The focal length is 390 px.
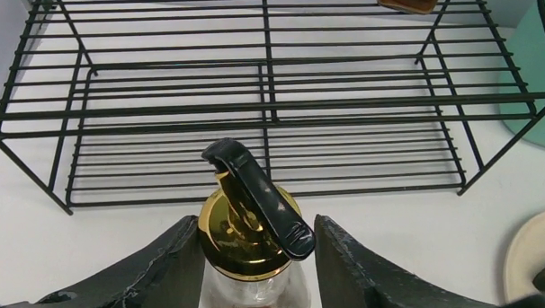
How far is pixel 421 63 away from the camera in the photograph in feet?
1.746

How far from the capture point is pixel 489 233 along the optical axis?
0.410 metres

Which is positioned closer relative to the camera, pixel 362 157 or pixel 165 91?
pixel 362 157

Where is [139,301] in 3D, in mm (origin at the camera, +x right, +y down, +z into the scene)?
(-25, 27, 70)

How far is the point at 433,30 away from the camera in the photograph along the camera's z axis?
49.7cm

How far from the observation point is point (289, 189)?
16.85 inches

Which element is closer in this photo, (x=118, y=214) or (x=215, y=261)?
(x=215, y=261)

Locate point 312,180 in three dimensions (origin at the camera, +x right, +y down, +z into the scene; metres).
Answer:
(0.044, 0.029, 0.435)

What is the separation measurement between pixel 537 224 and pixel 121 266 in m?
0.448

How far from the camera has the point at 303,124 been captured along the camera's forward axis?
331 mm

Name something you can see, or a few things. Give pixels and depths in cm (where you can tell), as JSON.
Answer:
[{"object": "black wire rack", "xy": [263, 101]}, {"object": "pale plate", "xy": [520, 268], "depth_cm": 38.2}, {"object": "glass bottle", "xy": [236, 238]}]

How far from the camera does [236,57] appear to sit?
533mm

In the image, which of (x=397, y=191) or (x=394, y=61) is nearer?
(x=397, y=191)

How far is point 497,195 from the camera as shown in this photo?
0.434 metres

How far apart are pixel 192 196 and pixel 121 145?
109 mm

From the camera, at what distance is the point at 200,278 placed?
13.0 cm

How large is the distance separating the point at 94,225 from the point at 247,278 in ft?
1.085

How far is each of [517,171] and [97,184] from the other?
47.7 cm
